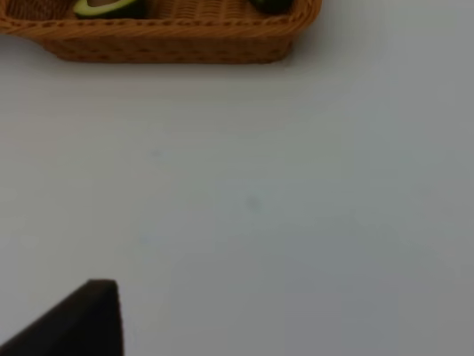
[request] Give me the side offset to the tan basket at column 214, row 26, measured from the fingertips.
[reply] 61 millimetres left or so.
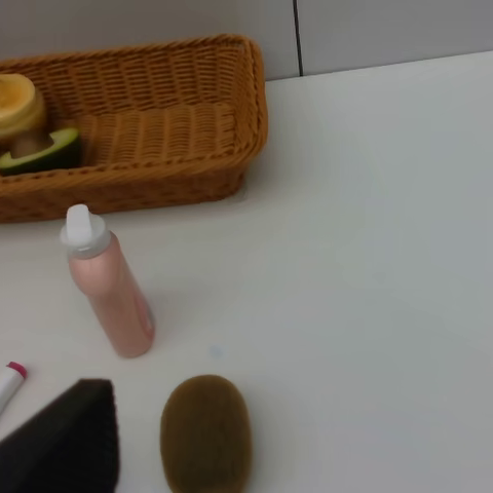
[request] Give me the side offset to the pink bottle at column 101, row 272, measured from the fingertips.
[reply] 122 millimetres left or so.
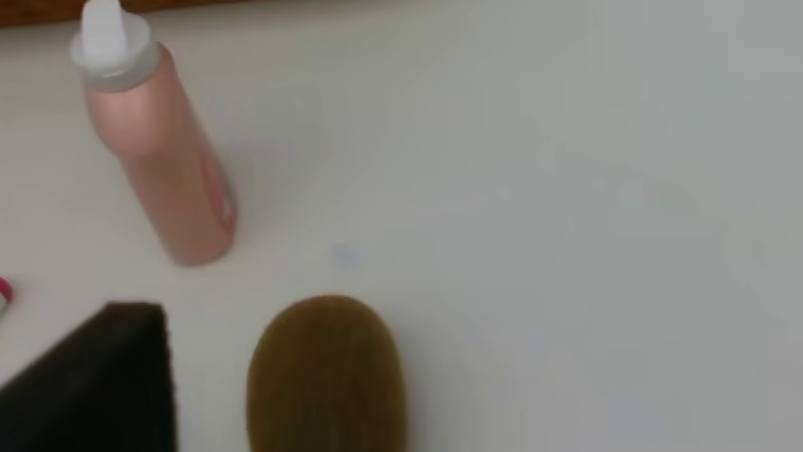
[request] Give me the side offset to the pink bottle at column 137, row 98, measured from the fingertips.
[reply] 124 millimetres left or so.
